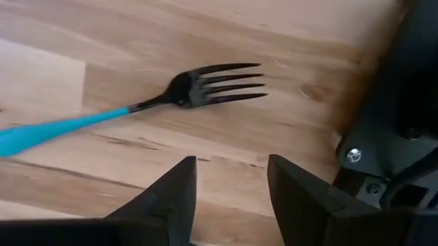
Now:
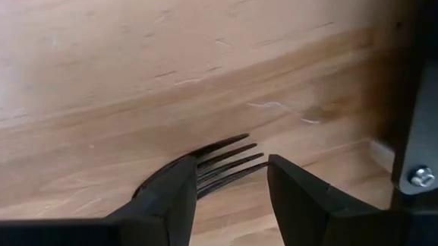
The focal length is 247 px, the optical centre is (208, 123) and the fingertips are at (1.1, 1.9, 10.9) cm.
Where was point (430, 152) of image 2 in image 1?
[364, 140]
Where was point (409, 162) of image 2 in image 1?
[349, 143]
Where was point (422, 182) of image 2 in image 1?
[352, 158]
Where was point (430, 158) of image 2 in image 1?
[363, 144]
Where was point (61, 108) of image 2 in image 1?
out of view
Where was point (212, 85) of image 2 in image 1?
[258, 34]
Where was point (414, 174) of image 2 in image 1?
[350, 151]
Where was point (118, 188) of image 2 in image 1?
[166, 69]
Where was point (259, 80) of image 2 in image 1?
[287, 47]
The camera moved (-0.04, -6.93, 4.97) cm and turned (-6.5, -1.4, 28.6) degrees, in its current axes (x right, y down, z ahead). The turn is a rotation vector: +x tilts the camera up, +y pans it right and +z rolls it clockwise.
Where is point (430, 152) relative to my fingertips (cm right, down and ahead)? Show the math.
Match in image 1: (364, 140)
Lens distortion: small
Without the rotation = (364, 140) rotated by (6.5, 1.4, -28.6) degrees = (357, 32)
Disparity in y = 32 - 152 = -120 px
Pixels from centre = 32 - 123 = -91 px
Depth = (focal length * move down - pixels from centre * move ahead) / disparity = (247 * (-6.93) - (-91) * 4.97) / (-120) = (-1711.71 - (-452.27)) / (-120) = -1259.44 / (-120) = 10.5 cm
Right of the camera ≈ 9.6 cm
Down from the camera ≈ 1.3 cm
Offset = (right, down, depth) - fingertips = (9.6, 1.3, 10.5) - (1.1, 1.9, 10.9) = (8.5, -0.6, -0.4) cm
Between the fingers? no
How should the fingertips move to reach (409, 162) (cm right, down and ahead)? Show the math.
Match in image 1: (349, 143)
Lens distortion: small
Without the rotation = (349, 143) rotated by (6.5, 1.4, -28.6) degrees = (344, 43)
Disparity in y = 43 - 162 = -119 px
Pixels from centre = 43 - 123 = -80 px
Depth = (focal length * move down - pixels from centre * move ahead) / disparity = (247 * (-6.93) - (-80) * 4.97) / (-119) = (-1711.71 - (-397.6)) / (-119) = -1314.11 / (-119) = 11.0 cm
Right of the camera ≈ 9.1 cm
Down from the camera ≈ 1.8 cm
Offset = (right, down, depth) - fingertips = (9.1, 1.8, 11.0) - (1.1, 1.9, 10.9) = (8.0, -0.1, 0.1) cm
Between the fingers? no
